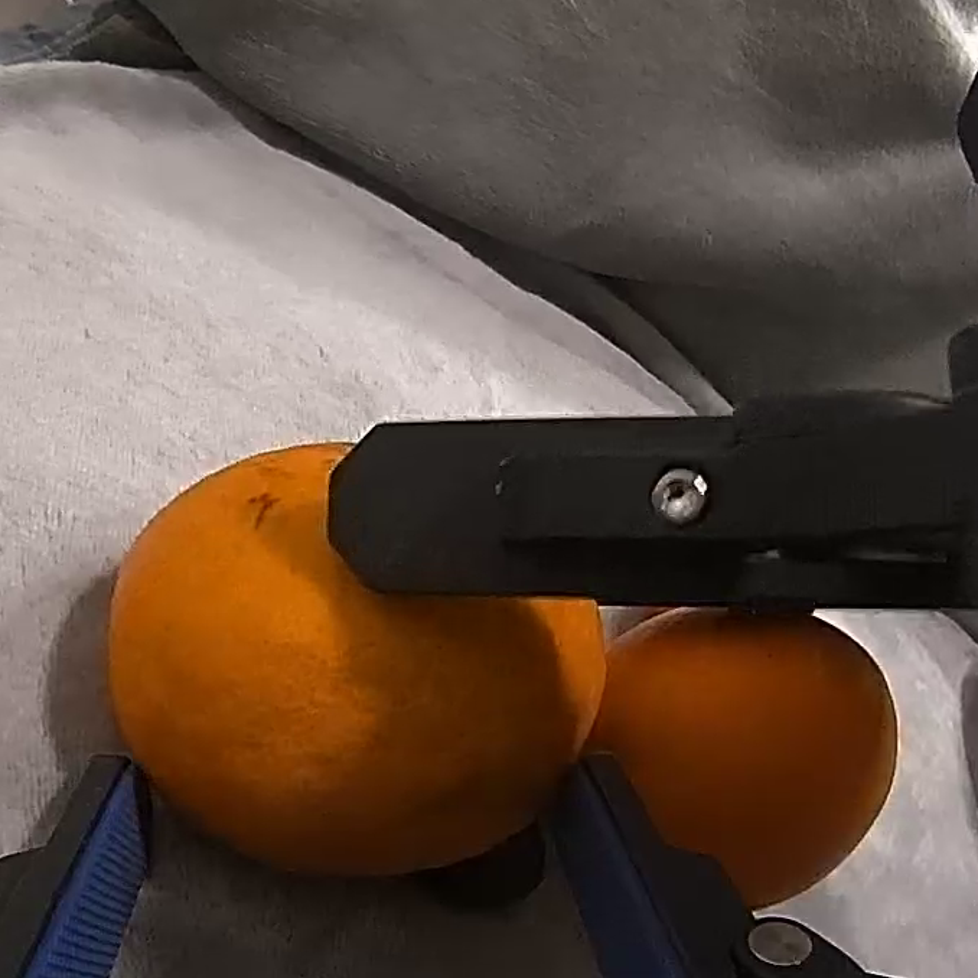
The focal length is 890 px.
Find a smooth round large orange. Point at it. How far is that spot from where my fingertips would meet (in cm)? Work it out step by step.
Where the fingertips would meet: at (355, 775), depth ≈ 13.1 cm
Smooth round large orange: at (339, 727), depth ≈ 9.8 cm
Forward = object depth - fingertip depth = 9.8 - 13.1 = -3.3 cm
Right of the fingertips ≈ -0.2 cm
Down from the fingertips ≈ -1.4 cm
Total distance = √(forward² + right² + down²) = √((-3.3)² + (-0.2)² + (-1.4)²) = 3.6 cm
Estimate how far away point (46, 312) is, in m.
0.176
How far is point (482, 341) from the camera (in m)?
0.263
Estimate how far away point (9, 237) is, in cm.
18.2
